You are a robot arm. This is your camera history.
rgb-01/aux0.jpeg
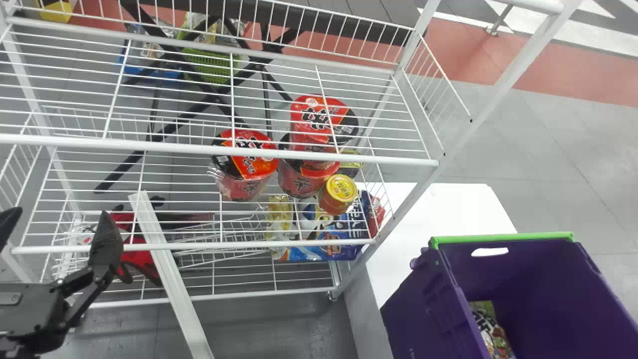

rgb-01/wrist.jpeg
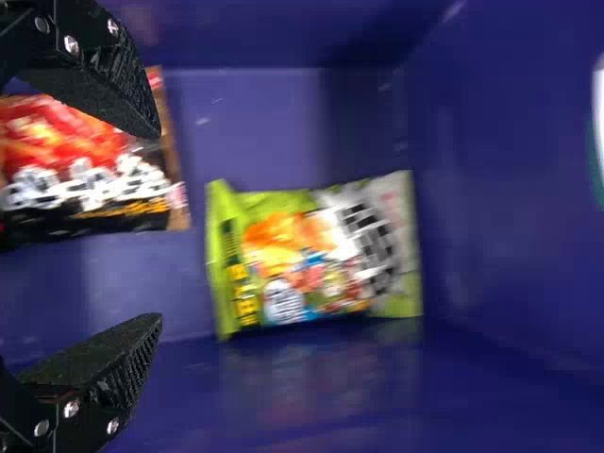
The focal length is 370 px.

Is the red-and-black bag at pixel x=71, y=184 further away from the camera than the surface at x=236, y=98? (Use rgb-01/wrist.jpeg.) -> No
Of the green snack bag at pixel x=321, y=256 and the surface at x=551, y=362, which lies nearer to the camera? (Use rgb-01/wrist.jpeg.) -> The surface at x=551, y=362
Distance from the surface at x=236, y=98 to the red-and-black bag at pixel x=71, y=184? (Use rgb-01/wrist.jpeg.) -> 191 millimeters
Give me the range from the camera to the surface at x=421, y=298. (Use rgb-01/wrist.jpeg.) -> 425 millimeters
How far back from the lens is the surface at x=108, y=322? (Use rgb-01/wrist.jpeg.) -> 384 millimeters
